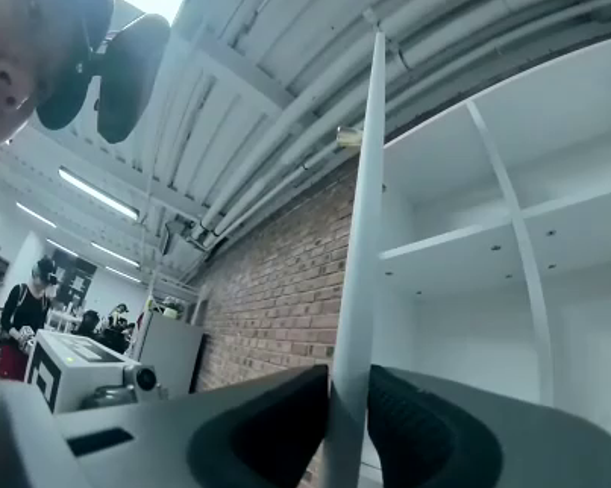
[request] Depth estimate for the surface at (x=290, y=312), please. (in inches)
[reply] Somewhere near 42.6 in.
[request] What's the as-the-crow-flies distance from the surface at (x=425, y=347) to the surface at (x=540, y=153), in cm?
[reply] Around 55.9 cm.
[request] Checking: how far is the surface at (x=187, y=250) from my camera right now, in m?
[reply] Around 3.477 m.
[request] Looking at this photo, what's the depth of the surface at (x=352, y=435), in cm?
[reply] I'd estimate 8.3 cm.
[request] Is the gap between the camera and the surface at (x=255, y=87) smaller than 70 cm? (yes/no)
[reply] No.
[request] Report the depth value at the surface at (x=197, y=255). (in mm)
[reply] It's roughly 3500 mm from the lens.
